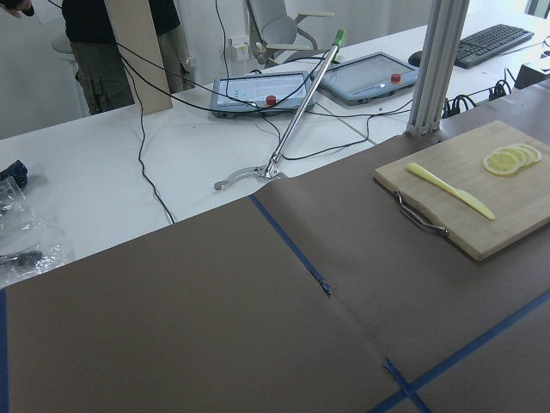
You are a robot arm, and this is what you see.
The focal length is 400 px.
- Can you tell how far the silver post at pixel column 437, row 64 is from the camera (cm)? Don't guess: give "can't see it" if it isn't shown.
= 72.6
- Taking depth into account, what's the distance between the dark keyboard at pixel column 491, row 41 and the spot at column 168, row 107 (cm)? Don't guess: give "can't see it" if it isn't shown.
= 115.7
